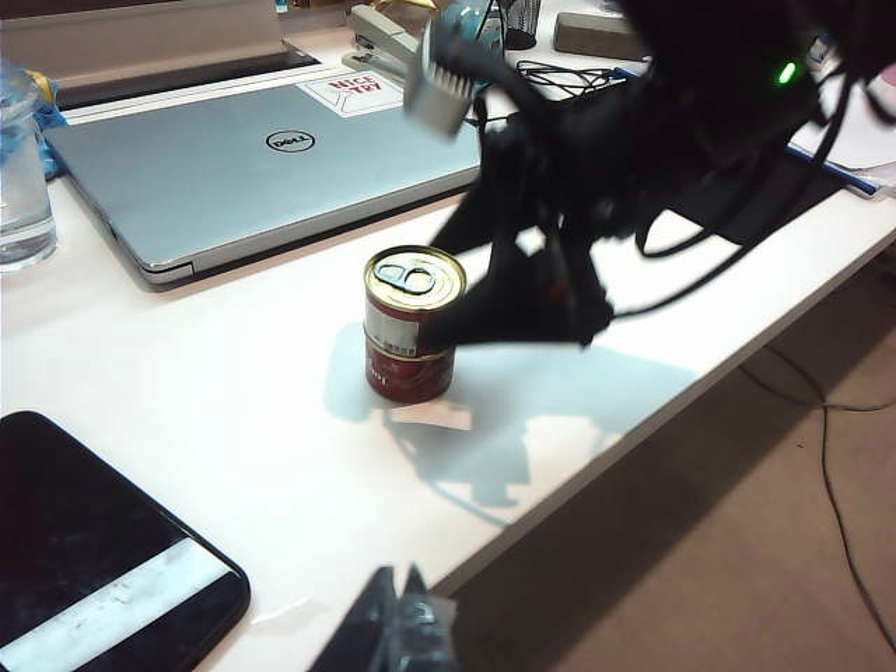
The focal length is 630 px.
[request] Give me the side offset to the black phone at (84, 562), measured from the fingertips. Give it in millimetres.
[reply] 150 millimetres left.
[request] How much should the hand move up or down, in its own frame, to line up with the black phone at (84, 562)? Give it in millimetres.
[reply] 134 millimetres down.
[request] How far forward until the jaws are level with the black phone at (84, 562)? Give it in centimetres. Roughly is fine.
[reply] Approximately 12 centimetres.
